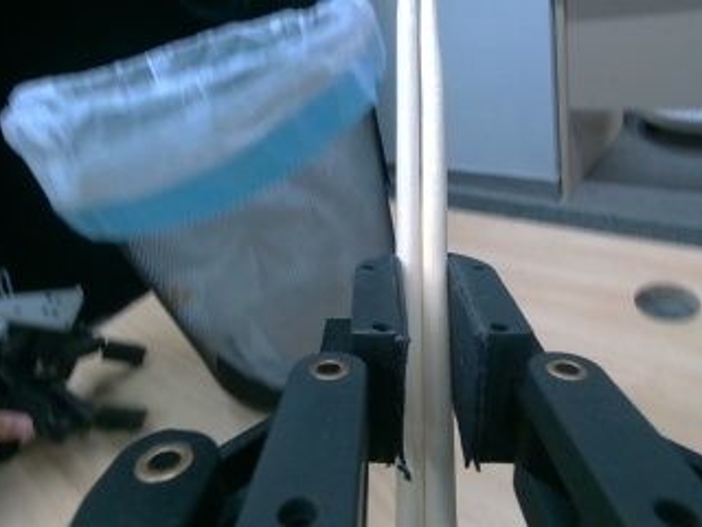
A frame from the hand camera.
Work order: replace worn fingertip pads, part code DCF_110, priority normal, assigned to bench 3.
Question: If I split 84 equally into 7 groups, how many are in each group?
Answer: Each group would have 12.

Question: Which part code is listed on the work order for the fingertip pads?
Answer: The part code listed is DCF_110.

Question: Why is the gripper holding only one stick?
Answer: It's actually holding two sticks, side by side.

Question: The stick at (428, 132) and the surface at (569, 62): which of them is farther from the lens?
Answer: the surface at (569, 62)

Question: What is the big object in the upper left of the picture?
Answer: A mesh waste bin with a plastic liner

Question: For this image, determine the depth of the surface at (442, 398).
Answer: around 9.0 cm

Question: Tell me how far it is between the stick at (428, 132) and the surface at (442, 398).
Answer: around 6.5 cm

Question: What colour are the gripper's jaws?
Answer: The gripper's jaws are black.

